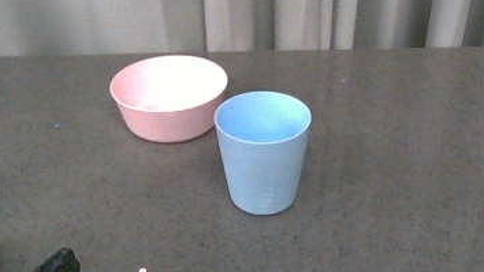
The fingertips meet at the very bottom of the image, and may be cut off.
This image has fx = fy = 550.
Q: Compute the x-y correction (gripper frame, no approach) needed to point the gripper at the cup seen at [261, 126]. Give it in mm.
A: 5 mm left and 158 mm down
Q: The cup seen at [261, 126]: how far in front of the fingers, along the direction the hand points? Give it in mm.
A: about 339 mm
